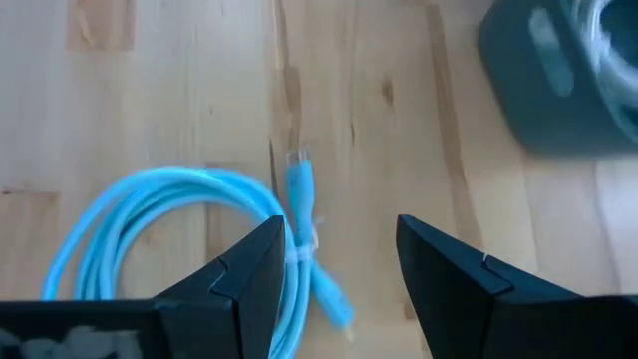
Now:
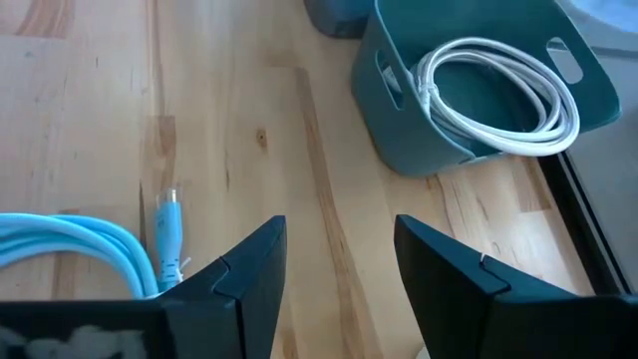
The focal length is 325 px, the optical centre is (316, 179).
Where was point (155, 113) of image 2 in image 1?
[279, 65]
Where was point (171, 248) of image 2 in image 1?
[304, 208]
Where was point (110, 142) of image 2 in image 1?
[240, 96]
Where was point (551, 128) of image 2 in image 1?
out of view
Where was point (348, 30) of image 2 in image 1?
out of view
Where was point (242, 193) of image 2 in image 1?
[367, 153]
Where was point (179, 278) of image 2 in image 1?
[313, 238]
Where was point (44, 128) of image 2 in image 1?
[183, 82]
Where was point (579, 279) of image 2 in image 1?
out of view
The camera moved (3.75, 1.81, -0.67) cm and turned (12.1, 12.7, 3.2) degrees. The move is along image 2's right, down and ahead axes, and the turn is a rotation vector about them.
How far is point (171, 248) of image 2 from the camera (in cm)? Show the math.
Same point in image 1: (304, 208)
Lens distortion: small
Without the rotation = (304, 208) rotated by (-12.1, -12.7, -3.2) degrees = (231, 285)
Shift in x = 231 - 171 = 60 px
Pixels from centre = 231 - 316 = -85 px
Depth = (focal length * move right - pixels from centre * move ahead) / shift = (325 * 3.75 - (-85) * (-0.67)) / 60 = (1218.75 - 56.95) / 60 = 1161.8 / 60 = 19.4 cm
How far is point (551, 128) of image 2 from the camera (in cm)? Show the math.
Same point in image 1: out of view, so can't triangulate
Depth by eye ≈ 24.4 cm
